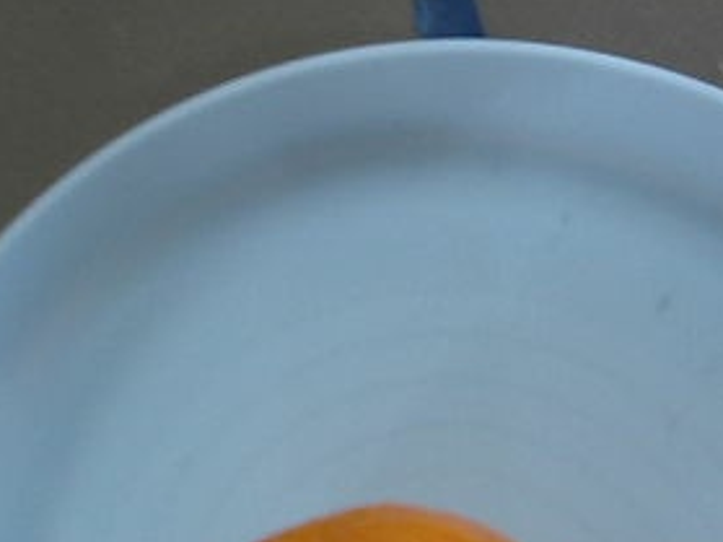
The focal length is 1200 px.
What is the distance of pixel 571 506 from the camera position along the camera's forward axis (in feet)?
0.619

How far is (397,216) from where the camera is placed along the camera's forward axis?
191 millimetres

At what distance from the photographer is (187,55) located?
20.2 cm

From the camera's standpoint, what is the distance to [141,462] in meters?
0.193

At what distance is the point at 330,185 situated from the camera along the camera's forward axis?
0.189 metres

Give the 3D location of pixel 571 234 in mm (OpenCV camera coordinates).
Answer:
(33, -6, 190)

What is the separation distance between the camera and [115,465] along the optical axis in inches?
7.57

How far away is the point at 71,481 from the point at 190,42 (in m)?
0.075

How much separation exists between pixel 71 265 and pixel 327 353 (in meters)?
0.043

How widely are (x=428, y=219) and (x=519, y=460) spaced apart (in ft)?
0.131

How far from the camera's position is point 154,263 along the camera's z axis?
18.8 centimetres

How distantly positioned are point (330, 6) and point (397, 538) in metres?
0.089

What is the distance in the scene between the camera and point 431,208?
191mm

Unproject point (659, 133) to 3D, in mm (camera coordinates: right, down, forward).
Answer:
(45, -21, 183)

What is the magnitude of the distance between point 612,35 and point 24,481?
0.118 m

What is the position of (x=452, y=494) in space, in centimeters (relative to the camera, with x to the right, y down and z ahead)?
(1.4, 3.4, 19.0)

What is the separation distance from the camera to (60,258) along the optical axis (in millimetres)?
183

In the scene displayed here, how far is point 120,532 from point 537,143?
0.296 ft
